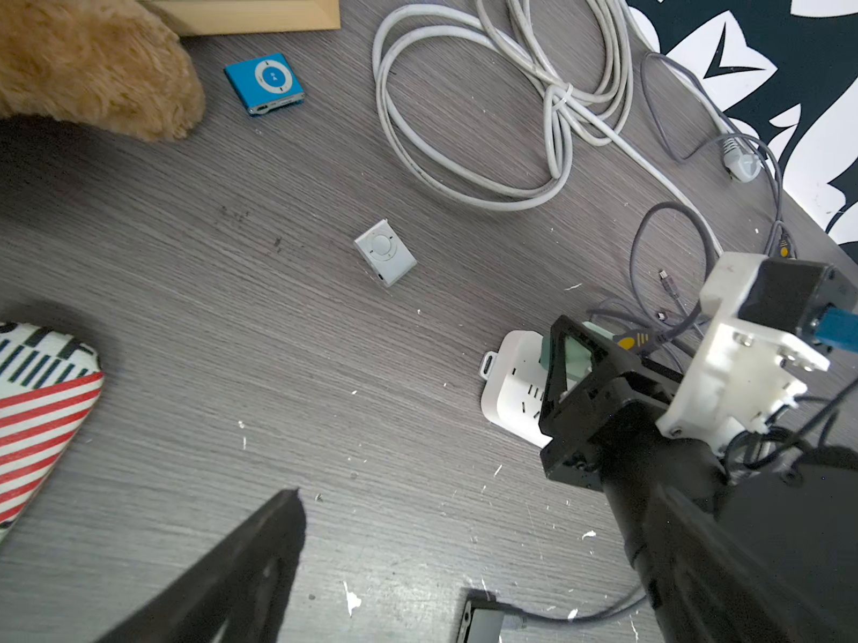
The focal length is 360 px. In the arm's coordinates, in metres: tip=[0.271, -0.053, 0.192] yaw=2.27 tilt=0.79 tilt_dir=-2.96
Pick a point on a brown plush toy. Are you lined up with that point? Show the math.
Brown plush toy: pixel (68, 61)
Spot straight below the gripper: (355, 434)
Gap right in the picture ≈ -0.150 m
Gap up in the picture ≈ 0.170 m
Picture right, in the arm's axes = (cos(yaw), sin(yaw)) = (cos(2.27), sin(2.27)) = (-0.644, 0.765)
Picture up, in the arm's axes = (-sin(yaw), cos(yaw)) = (-0.765, -0.644)
Move = gap right × picture right + gap up × picture up = -0.150 × (-0.644, 0.765) + 0.170 × (-0.765, -0.644) = (-0.033, -0.224) m
Goal = tip + move = (0.271, -0.053) + (-0.033, -0.224) = (0.238, -0.277) m
Length of the move = √((-0.033)² + (-0.224)²) = 0.226 m
Lined up (within 0.02 m)? 0.226 ≥ 0.02, so no
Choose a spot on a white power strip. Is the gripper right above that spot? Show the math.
White power strip: pixel (508, 395)
Spot straight below the gripper: (355, 434)
Gap right in the picture ≈ 0.104 m
Gap up in the picture ≈ 0.024 m
Picture right, in the arm's axes = (cos(yaw), sin(yaw)) = (cos(2.27), sin(2.27)) = (-0.644, 0.765)
Picture up, in the arm's axes = (-sin(yaw), cos(yaw)) = (-0.765, -0.644)
Move = gap right × picture right + gap up × picture up = 0.104 × (-0.644, 0.765) + 0.024 × (-0.765, -0.644) = (-0.085, 0.064) m
Goal = tip + move = (0.271, -0.053) + (-0.085, 0.064) = (0.186, 0.011) m
Length of the move = √((-0.085)² + 0.064²) = 0.106 m
Lined up (within 0.02 m)? 0.106 ≥ 0.02, so no
